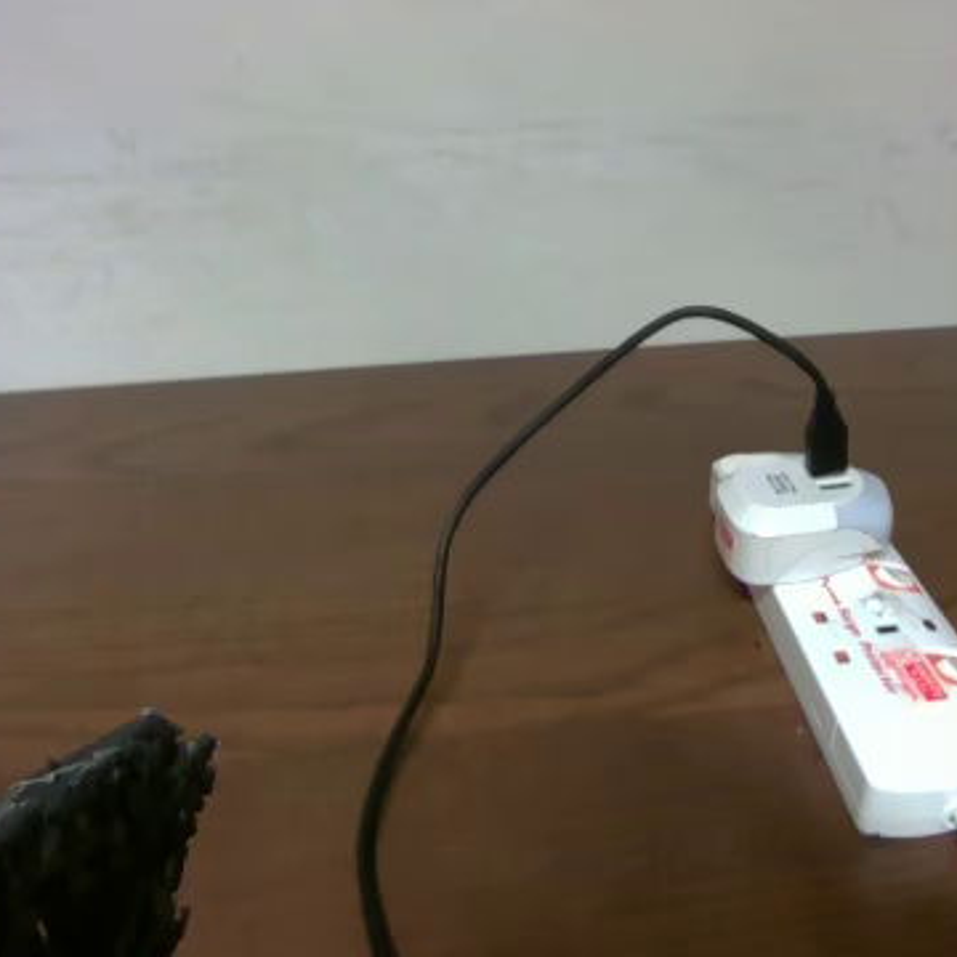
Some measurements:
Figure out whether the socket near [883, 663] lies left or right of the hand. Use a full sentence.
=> The socket near [883, 663] lies to the gripper's right.
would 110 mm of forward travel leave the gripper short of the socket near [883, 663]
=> Yes
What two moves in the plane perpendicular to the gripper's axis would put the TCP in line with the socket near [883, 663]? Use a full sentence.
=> You'd move 101 mm right and 117 mm down.
